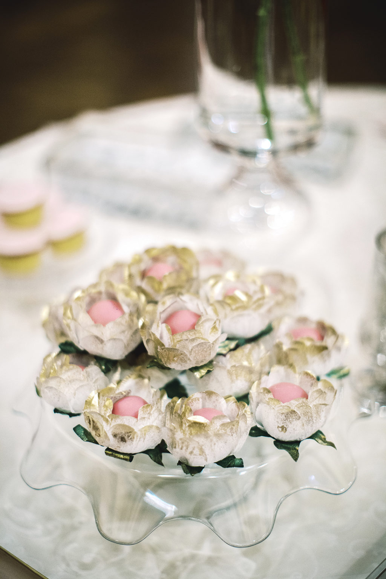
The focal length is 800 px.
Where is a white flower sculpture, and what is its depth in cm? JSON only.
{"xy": [245, 303], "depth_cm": 54.1}
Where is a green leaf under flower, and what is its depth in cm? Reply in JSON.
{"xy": [291, 443], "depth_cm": 50.5}
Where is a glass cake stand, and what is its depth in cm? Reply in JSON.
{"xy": [177, 490], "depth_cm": 54.2}
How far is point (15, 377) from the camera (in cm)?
70.7
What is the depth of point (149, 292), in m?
0.57
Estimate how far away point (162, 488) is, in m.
0.54
